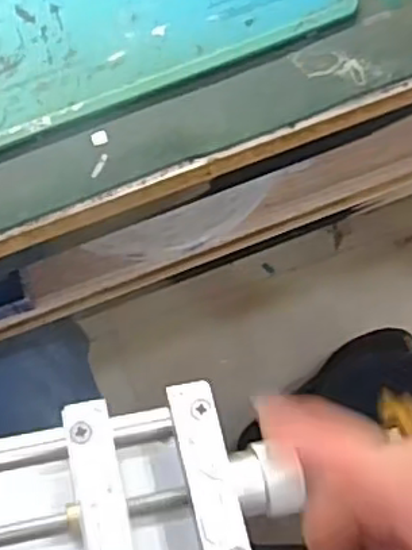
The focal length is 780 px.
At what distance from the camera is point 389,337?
3.433 feet

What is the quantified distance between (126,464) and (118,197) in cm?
10.1

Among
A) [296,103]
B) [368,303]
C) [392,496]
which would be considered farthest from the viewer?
[368,303]

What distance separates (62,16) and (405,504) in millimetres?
210

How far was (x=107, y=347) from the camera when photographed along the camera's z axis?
1.080m

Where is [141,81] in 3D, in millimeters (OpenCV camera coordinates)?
(-24, -71, 288)

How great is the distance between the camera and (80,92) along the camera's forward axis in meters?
0.287

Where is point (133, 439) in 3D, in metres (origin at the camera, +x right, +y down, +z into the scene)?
(-0.021, 0.047, 0.221)

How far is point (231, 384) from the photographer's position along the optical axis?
1.075 m

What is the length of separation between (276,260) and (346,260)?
9.5 centimetres

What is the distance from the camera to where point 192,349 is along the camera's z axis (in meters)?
1.087

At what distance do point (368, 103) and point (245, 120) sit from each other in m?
0.048

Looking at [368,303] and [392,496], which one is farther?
[368,303]

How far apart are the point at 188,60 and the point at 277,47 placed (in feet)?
0.112

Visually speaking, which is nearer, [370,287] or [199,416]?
[199,416]

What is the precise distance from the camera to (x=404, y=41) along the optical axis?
29.7 centimetres

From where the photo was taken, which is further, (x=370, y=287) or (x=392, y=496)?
(x=370, y=287)

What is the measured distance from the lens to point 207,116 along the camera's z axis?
291 millimetres

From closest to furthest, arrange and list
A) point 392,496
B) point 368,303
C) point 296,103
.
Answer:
point 392,496 → point 296,103 → point 368,303

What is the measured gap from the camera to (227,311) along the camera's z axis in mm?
1090

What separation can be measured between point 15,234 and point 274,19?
0.412 feet

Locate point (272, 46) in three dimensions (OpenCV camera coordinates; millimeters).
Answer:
(25, -85, 294)

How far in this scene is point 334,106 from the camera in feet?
0.965
